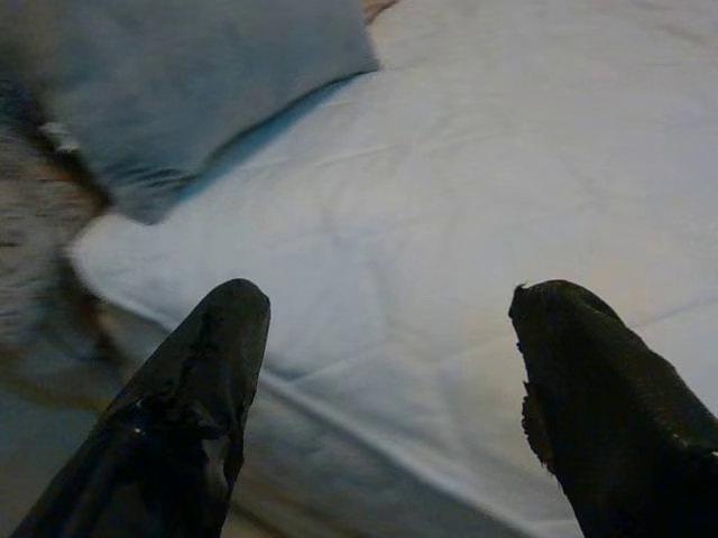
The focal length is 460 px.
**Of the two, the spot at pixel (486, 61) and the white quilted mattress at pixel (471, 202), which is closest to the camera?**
the white quilted mattress at pixel (471, 202)

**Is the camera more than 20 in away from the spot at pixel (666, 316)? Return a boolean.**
false

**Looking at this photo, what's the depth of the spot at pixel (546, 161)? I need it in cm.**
~40.9 cm

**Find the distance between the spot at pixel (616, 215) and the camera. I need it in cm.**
~35.0 cm

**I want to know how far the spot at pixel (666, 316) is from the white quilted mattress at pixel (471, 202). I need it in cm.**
~16.0 cm

